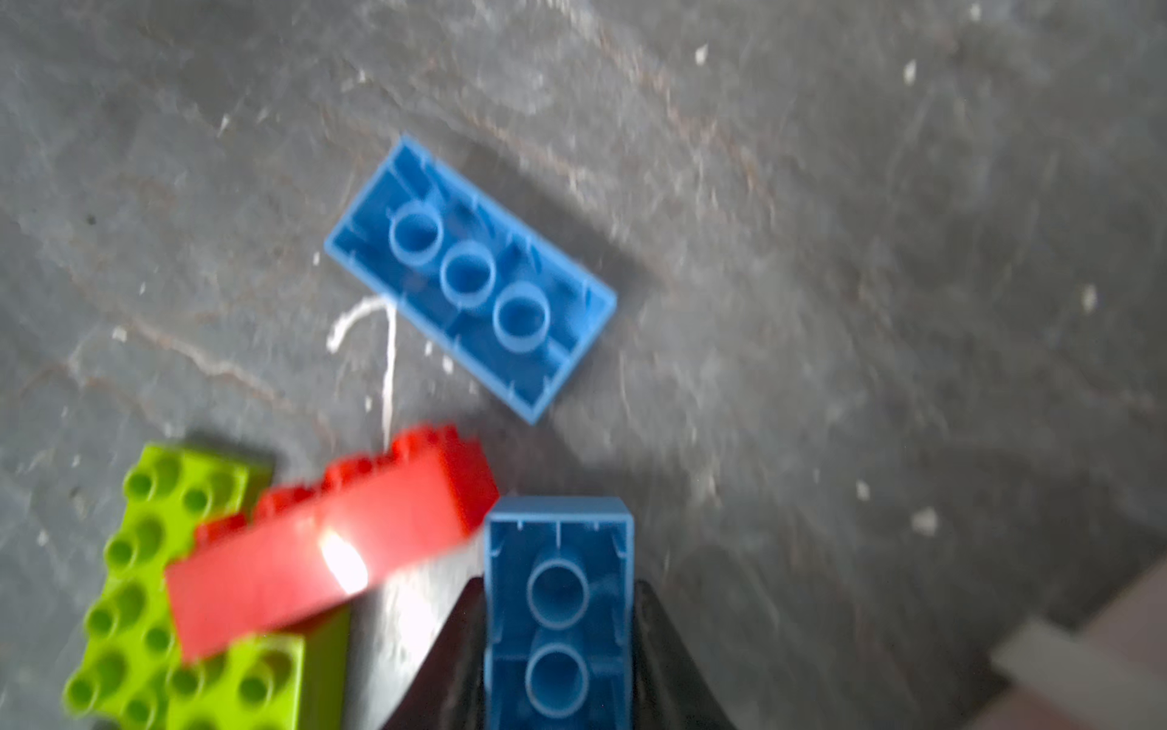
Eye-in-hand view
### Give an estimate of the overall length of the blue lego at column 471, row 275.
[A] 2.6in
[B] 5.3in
[A] 2.6in

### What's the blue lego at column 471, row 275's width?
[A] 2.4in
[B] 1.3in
[B] 1.3in

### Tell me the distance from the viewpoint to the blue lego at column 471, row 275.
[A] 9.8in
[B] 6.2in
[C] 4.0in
[C] 4.0in

